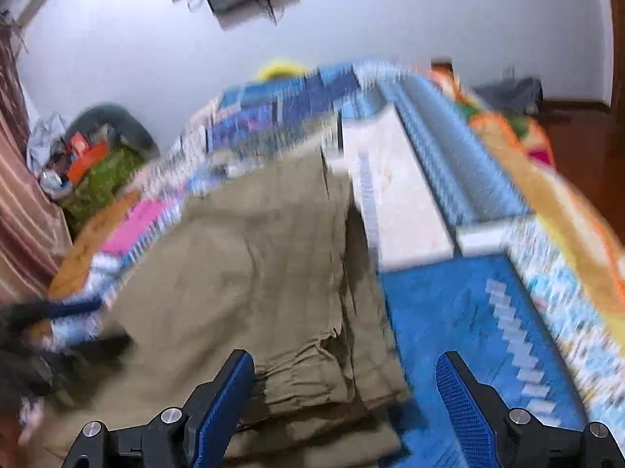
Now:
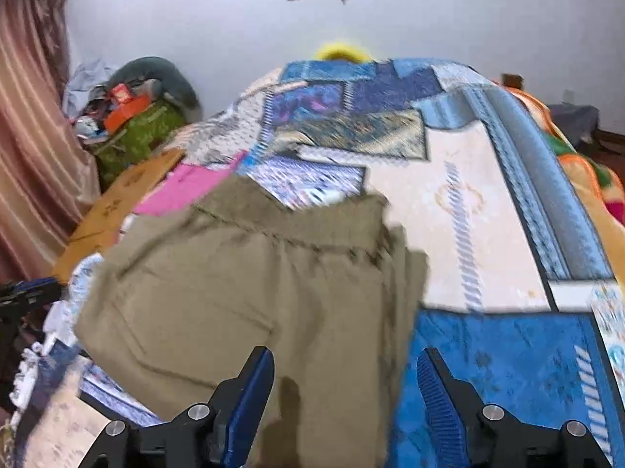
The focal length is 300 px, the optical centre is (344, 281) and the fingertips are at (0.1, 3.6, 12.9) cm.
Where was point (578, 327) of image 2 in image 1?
[490, 267]
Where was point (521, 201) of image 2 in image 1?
[428, 168]
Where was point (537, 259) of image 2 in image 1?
[443, 215]
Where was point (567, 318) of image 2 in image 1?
[477, 261]
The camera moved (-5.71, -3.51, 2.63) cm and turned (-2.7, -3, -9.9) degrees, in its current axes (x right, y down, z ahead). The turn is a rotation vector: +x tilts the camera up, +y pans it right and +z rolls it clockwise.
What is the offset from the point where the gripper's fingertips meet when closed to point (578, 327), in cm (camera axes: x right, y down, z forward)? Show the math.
In image 1: (490, 267)
Lens distortion: too large to triangulate
Depth by eye ≈ 17.3 cm
Right of the camera ≈ 17.7 cm
Down from the camera ≈ 3.5 cm
Offset = (right, down, depth) − fingertips = (17.7, 3.5, 17.3) − (0.1, 3.6, 12.9) = (17.6, -0.1, 4.4) cm
Between the fingers? no
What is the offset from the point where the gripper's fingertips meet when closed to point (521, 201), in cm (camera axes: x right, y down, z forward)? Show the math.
In image 1: (428, 168)
Lens distortion: too large to triangulate
Depth by eye ≈ 27.1 cm
Right of the camera ≈ 18.8 cm
Down from the camera ≈ -8.5 cm
Offset = (right, down, depth) − fingertips = (18.8, -8.5, 27.1) − (0.1, 3.6, 12.9) = (18.7, -12.1, 14.2) cm
Between the fingers? no
